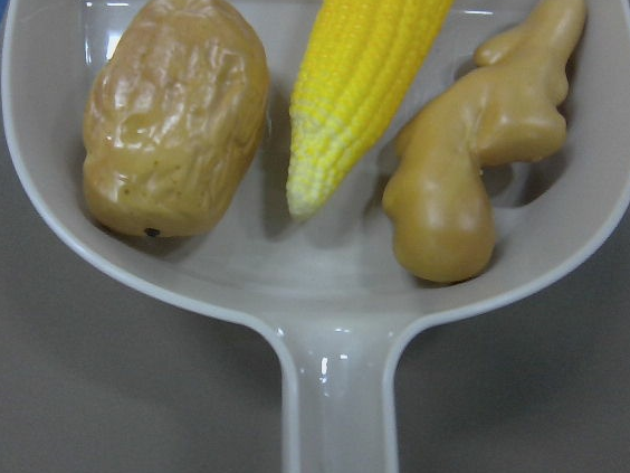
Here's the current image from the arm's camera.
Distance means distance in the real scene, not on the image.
Find the distance between pixel (573, 177) and pixel (343, 252).
Measured point to point, pixel (573, 177) and pixel (343, 252) are 90 millimeters apart.
From the viewpoint of this shot, is pixel (293, 238) under 91 millimeters away? Return a boolean.
false
Tell me how far into the scene pixel (149, 78) sits, measured from the camera.
The distance from the camera to pixel (149, 78) comes out to 166 millimeters.
distance camera pixel (332, 350)
From the lens, pixel (332, 350) is about 153 millimeters away.
Estimate depth: pixel (552, 325).
Pixel (552, 325) sits 219 millimeters from the camera.
Is pixel (573, 177) further back in the scene than pixel (174, 104)? Return a boolean.
true
Distance of pixel (343, 252) from the lens?
The range from the camera to pixel (343, 252) is 205 millimeters.
